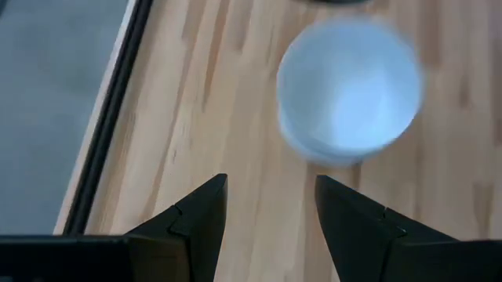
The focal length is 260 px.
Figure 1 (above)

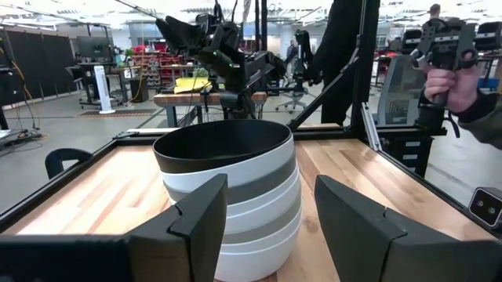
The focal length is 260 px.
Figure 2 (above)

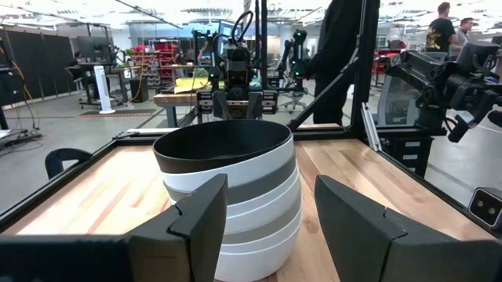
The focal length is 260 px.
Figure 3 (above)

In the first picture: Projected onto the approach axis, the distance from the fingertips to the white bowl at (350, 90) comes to 23.9 cm.
